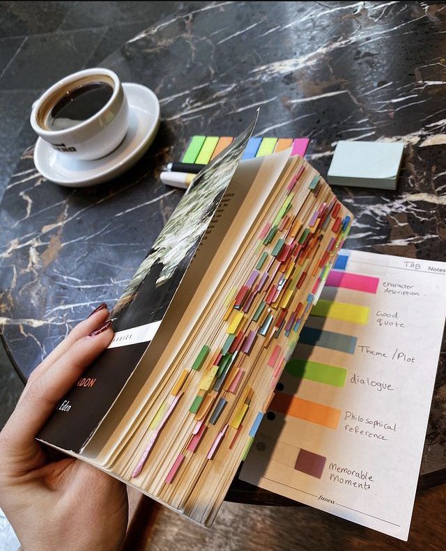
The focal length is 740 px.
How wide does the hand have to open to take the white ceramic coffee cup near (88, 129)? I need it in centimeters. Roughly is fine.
11
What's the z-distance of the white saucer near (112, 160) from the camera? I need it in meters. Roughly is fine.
0.86
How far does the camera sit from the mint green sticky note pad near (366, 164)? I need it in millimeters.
756
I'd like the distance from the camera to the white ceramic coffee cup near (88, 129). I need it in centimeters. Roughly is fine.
81
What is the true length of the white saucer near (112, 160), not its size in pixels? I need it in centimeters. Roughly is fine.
15
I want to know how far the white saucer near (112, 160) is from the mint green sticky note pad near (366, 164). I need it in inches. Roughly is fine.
12
